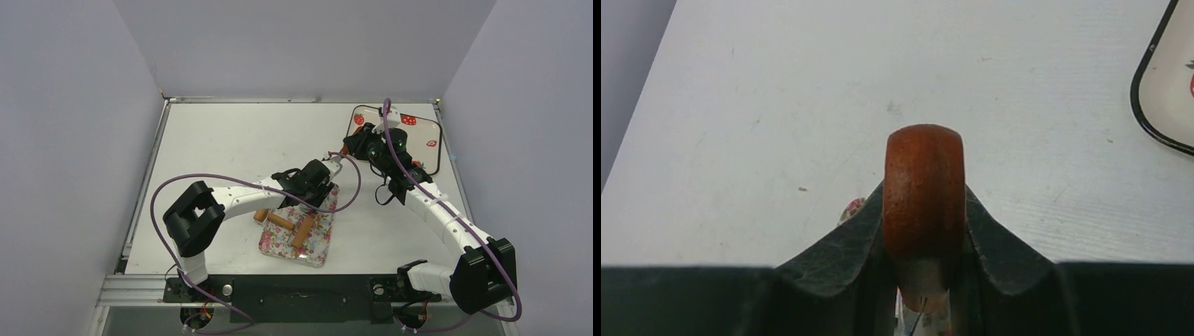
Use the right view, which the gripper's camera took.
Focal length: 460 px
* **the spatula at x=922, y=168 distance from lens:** 0.089 meters
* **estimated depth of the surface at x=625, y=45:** 0.751 meters
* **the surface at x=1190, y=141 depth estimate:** 0.304 meters
